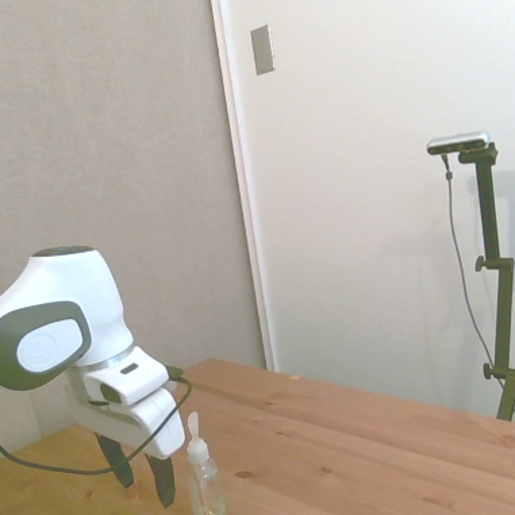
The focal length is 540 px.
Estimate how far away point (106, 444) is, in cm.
72.7
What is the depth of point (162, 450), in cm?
62.1
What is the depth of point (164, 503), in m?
0.69
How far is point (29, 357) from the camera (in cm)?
53.4
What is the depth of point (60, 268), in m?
0.58
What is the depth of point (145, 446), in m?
0.64
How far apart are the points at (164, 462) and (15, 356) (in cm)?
23.8
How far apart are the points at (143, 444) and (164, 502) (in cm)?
10.1
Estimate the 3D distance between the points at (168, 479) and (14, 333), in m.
0.28
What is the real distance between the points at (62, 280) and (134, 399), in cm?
15.2
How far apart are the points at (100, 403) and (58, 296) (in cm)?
15.0
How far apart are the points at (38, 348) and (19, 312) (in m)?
0.04
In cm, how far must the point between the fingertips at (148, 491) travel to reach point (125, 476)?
4.3
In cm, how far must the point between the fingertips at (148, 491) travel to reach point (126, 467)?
4.8
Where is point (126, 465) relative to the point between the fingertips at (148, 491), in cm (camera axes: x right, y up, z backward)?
-3.5, 2.9, -1.8
